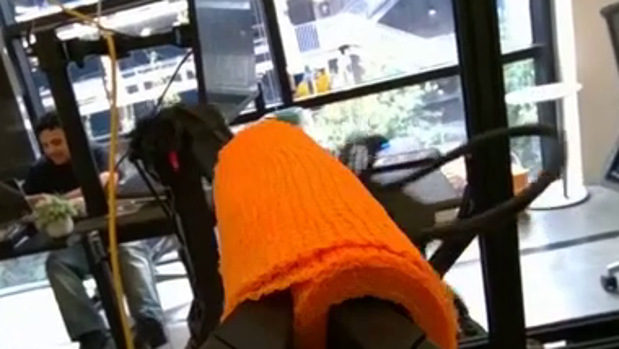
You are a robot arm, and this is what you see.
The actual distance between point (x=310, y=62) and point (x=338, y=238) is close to 11 feet.
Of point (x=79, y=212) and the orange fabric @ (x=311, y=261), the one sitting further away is point (x=79, y=212).
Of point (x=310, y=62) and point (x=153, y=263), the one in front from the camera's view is point (x=153, y=263).
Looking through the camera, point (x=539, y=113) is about 11 feet away.
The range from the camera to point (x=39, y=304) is 11 feet.
